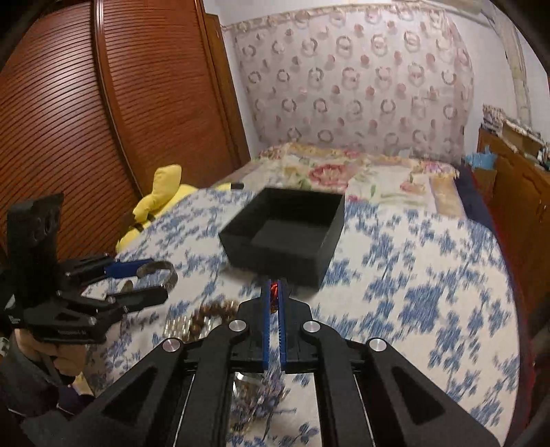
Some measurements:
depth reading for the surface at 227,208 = 419 millimeters
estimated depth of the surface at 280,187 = 321 millimeters
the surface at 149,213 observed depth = 635 millimeters
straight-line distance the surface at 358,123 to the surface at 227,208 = 1831 millimeters
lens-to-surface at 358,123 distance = 1696 millimeters
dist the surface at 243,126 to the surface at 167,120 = 1406 millimeters
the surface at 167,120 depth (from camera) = 849 millimeters
